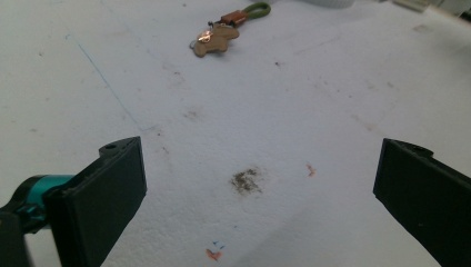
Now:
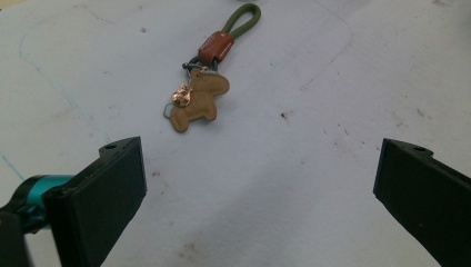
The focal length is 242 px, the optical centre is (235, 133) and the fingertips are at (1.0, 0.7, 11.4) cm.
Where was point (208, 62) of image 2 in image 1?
[226, 23]
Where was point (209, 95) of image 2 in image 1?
[224, 38]
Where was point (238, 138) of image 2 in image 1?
[240, 67]
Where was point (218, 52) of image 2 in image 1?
[234, 19]
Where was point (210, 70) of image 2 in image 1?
[227, 25]
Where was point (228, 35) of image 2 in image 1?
[244, 13]
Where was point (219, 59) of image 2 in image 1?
[235, 24]
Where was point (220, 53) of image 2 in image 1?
[236, 20]
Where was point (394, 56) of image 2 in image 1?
[374, 51]
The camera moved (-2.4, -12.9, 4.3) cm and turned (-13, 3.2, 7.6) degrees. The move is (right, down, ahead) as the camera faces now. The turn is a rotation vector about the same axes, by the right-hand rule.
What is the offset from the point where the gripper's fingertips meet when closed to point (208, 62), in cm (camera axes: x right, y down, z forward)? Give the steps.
Same point in image 1: (226, 23)
Lens distortion: small
With the camera's turn undone = (226, 23) rotated by (13, -3.2, -7.6) degrees = (189, -49)
Parallax in y = -49 - 62 = -111 px
Pixels from centre = -49 - 133 = -182 px
Depth = (focal length · move down - pixels from centre · move ahead) / parallax = (242 · (-12.9) - (-182) · 4.3) / (-111) = (-3121.8 - (-782.6)) / (-111) = -2339.2 / (-111) = 21.1 cm
Right of the camera = (x - centre x) · depth / focal length = (208 - 235) · 21.1 / 242 = -2.4 cm
Down from the camera = (y - centre y) · depth / focal length = (62 - 133) · 21.1 / 242 = -6.2 cm
Offset = (right, down, depth) - fingertips = (-2.4, -6.2, 21.1) - (1.0, 0.7, 11.4) = (-3.4, -6.9, 9.7) cm
Between the fingers? no
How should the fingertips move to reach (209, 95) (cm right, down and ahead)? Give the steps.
Same point in image 1: (224, 38)
Lens distortion: small
With the camera's turn undone = (224, 38) rotated by (13, -3.2, -7.6) degrees = (190, -30)
Parallax in y = -30 - 95 = -125 px
Pixels from centre = -30 - 133 = -163 px
Depth = (focal length · move down - pixels from centre · move ahead) / parallax = (242 · (-12.9) - (-163) · 4.3) / (-125) = (-3121.8 - (-700.9)) / (-125) = -2420.9 / (-125) = 19.4 cm
Right of the camera = (x - centre x) · depth / focal length = (209 - 235) · 19.4 / 242 = -2.1 cm
Down from the camera = (y - centre y) · depth / focal length = (95 - 133) · 19.4 / 242 = -3.0 cm
Offset = (right, down, depth) - fingertips = (-2.1, -3.0, 19.4) - (1.0, 0.7, 11.4) = (-3.1, -3.7, 8.0) cm
Between the fingers? no
